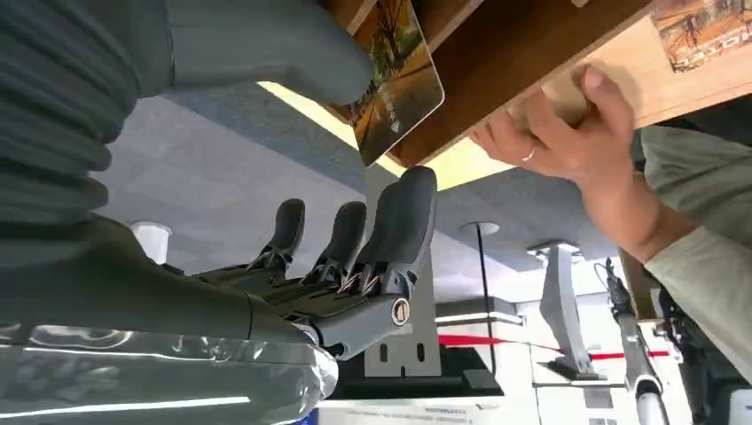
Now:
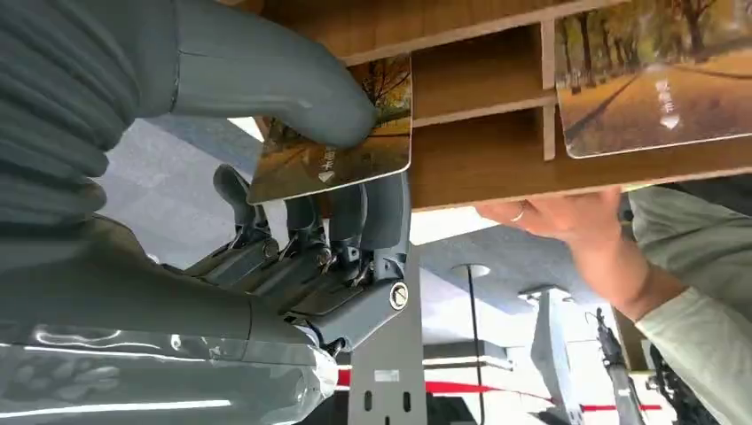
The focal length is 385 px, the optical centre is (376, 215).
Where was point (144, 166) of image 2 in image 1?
[149, 136]
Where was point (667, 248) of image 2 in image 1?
[680, 190]
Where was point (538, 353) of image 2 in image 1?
[547, 307]
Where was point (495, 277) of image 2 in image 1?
[504, 234]
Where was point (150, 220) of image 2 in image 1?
[160, 191]
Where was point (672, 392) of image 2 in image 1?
[679, 337]
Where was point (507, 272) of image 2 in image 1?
[516, 228]
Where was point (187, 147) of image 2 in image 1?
[191, 114]
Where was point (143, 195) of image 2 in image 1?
[151, 165]
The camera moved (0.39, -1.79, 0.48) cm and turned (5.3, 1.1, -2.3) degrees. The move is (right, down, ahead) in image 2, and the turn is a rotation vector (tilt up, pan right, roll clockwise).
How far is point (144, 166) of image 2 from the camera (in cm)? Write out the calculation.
Match in image 1: (149, 136)
Lens distortion: small
With the camera's turn undone = (149, 136) rotated by (-5.3, -1.1, 2.3) degrees = (145, 163)
Parallax in y = 163 - 166 = -3 px, too small to triangulate
Estimated depth ≈ 176.3 cm
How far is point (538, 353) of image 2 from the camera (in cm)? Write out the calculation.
Match in image 1: (547, 307)
Lens distortion: small
With the camera's turn undone = (547, 307) rotated by (-5.3, -1.1, 2.3) degrees = (538, 352)
Parallax in y = 352 - 353 = -1 px, too small to triangulate
Estimated depth ≈ 322.9 cm
